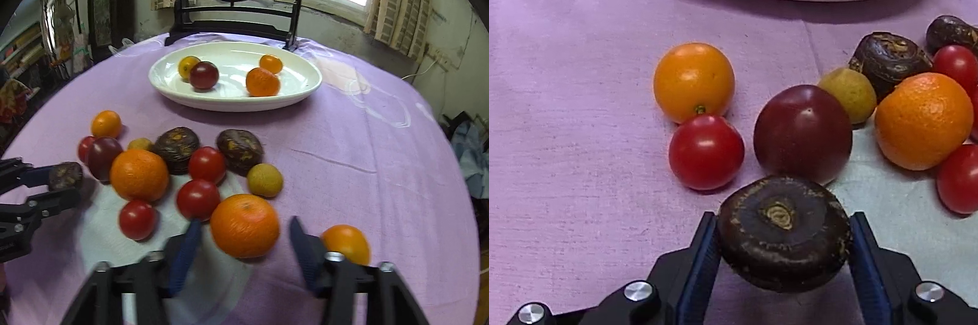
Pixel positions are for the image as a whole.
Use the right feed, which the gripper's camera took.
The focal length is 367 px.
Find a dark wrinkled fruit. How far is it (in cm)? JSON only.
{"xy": [786, 233], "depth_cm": 10.4}
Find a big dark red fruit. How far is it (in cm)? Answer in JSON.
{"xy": [803, 134], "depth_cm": 13.6}
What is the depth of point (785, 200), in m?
0.113
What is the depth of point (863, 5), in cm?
23.8
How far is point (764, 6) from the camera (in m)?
0.226
